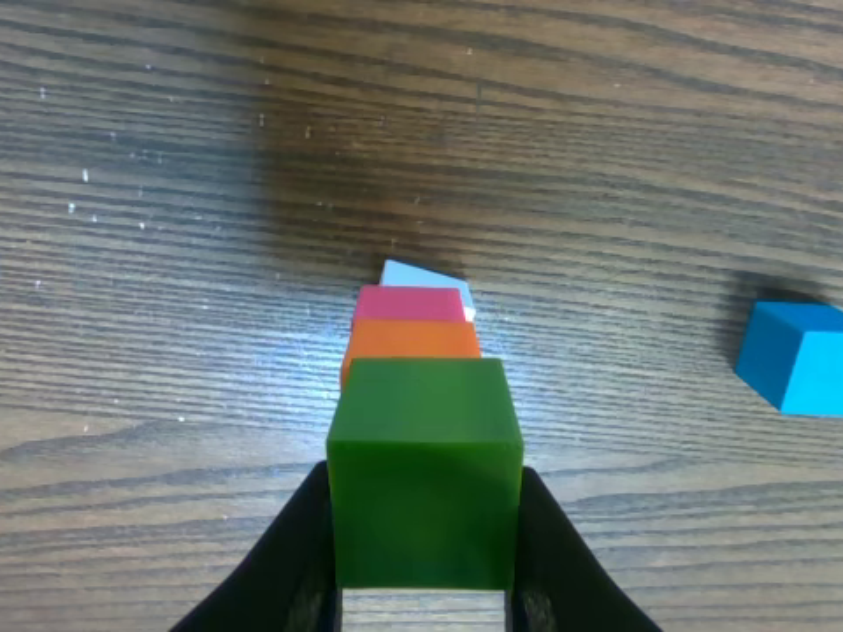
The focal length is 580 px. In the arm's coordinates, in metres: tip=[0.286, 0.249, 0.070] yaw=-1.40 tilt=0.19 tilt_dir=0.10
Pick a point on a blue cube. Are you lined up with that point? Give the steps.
Blue cube: pixel (810, 357)
Where the gripper would land: (418, 498)
Offset right in the picture ≈ 0.108 m
Offset up in the picture ≈ 0.005 m
Picture right, in the arm's axes = (cos(yaw), sin(yaw)) = (cos(-1.40), sin(-1.40)) = (0.170, -0.985)
Picture up, in the arm's axes = (-sin(yaw), cos(yaw)) = (0.985, 0.170)
Move = offset right × picture right + offset up × picture up = 0.108 × (0.170, -0.985) + 0.005 × (0.985, 0.170) = (0.023, -0.106) m
Goal = tip + move = (0.286, 0.249) + (0.023, -0.106) = (0.309, 0.143) m
Length of the move = √(0.023² + (-0.106)²) = 0.108 m
Lined up (within 0.02 m)? 0.108 ≥ 0.02, so no
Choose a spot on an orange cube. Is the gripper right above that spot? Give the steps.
Orange cube: pixel (411, 343)
Where the gripper would land: (418, 498)
Offset right in the picture ≈ -0.002 m
Offset up in the picture ≈ 0.022 m
Picture right, in the arm's axes = (cos(yaw), sin(yaw)) = (cos(-1.40), sin(-1.40)) = (0.170, -0.985)
Picture up, in the arm's axes = (-sin(yaw), cos(yaw)) = (0.985, 0.170)
Move = offset right × picture right + offset up × picture up = -0.002 × (0.170, -0.985) + 0.022 × (0.985, 0.170) = (0.021, 0.006) m
Goal = tip + move = (0.286, 0.249) + (0.021, 0.006) = (0.307, 0.255) m
Length of the move = √(0.021² + 0.006²) = 0.022 m
Lined up (within 0.02 m)? 0.022 ≥ 0.02, so no
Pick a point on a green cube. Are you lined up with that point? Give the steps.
Green cube: pixel (424, 474)
Where the gripper would land: (418, 498)
Offset right in the picture ≈ 0.000 m
Offset up in the picture ≈ 0.017 m
Picture right, in the arm's axes = (cos(yaw), sin(yaw)) = (cos(-1.40), sin(-1.40)) = (0.170, -0.985)
Picture up, in the arm's axes = (-sin(yaw), cos(yaw)) = (0.985, 0.170)
Move = offset right × picture right + offset up × picture up = 0.000 × (0.170, -0.985) + 0.017 × (0.985, 0.170) = (0.017, 0.003) m
Goal = tip + move = (0.286, 0.249) + (0.017, 0.003) = (0.303, 0.252) m
Length of the move = √(0.017² + 0.003²) = 0.017 m
Lined up (within 0.02 m)? 0.017 < 0.02, so yes
